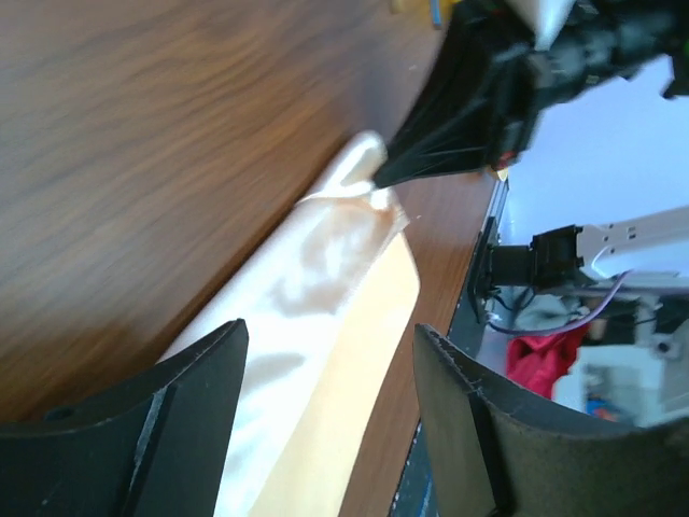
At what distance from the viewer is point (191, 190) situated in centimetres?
17.3

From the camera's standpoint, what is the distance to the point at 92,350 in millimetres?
137

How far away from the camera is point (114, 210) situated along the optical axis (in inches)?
5.68

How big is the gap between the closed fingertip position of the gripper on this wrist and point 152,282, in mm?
69

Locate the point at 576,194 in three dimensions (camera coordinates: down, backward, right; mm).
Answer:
(-134, -826, 446)

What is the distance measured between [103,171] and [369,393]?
0.228 metres

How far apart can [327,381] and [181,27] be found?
0.642ft

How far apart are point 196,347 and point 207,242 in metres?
0.078

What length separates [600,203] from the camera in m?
0.818

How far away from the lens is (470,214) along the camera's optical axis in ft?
2.000

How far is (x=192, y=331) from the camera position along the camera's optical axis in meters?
0.168

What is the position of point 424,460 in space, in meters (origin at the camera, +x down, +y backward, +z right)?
(0.196, -0.413, 0.072)

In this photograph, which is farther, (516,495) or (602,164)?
(602,164)

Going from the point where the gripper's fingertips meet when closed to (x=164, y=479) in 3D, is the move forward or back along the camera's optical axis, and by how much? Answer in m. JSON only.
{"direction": "back", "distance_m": 0.068}

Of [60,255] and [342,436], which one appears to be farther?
[342,436]

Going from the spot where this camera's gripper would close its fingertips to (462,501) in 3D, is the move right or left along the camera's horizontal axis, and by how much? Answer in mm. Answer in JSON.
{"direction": "right", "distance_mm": 31}

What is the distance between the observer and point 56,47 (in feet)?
0.422

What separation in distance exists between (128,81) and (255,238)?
86mm

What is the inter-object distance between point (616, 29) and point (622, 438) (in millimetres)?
282

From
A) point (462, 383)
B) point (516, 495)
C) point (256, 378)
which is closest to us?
point (516, 495)

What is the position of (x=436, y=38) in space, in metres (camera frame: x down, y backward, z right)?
(-0.254, -0.472, 0.096)

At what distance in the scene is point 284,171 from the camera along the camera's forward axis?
0.228 metres

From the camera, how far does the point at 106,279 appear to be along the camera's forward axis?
14.1cm

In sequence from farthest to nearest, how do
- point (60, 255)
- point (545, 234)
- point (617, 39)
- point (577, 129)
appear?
1. point (577, 129)
2. point (545, 234)
3. point (617, 39)
4. point (60, 255)

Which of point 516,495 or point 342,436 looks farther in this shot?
point 342,436

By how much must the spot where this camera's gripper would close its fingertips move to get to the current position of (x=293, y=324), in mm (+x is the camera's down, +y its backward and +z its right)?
(9, -73, -22)

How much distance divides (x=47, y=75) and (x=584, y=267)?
0.569 metres
